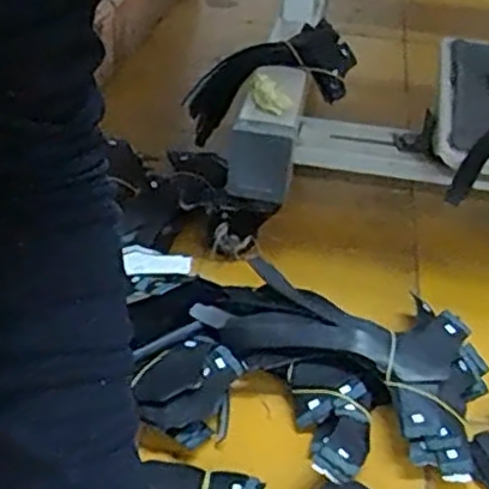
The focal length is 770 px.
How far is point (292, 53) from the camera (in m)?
0.753
